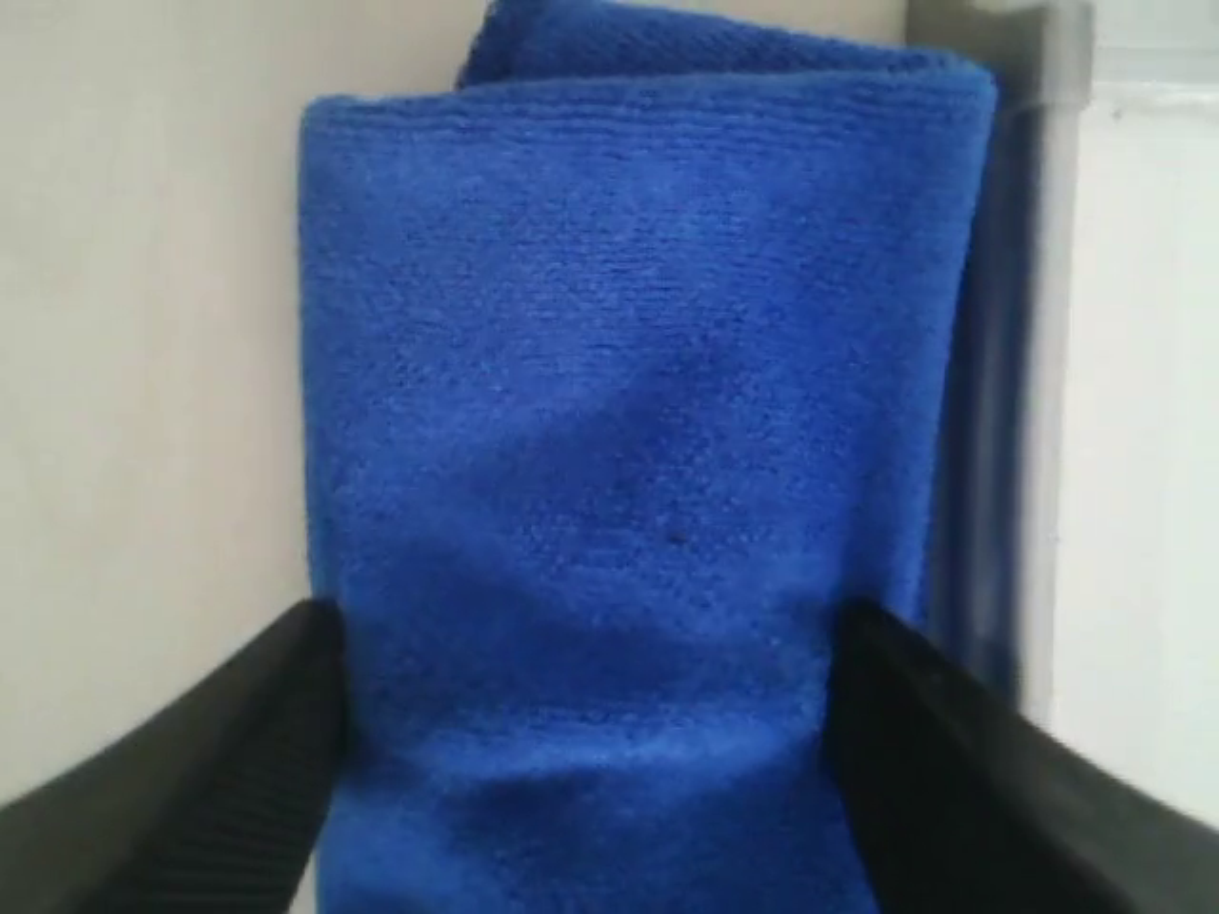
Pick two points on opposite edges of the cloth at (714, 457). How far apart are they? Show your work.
Real size ~ 7.4 cm
Edge pixels: (307, 457), (936, 457)
Apparent size = 936 - 307 = 629 px
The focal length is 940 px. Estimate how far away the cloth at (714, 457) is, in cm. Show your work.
Depth = focal length * real size / apparent size = 940 * 7.4 / 629 = 11.1 cm
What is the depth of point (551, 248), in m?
0.10
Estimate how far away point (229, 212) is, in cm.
12.4
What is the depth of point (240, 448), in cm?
12.8
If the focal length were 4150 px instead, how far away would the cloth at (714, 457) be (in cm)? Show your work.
Depth = focal length * real size / apparent size = 4150 * 7.4 / 629 = 48.8 cm
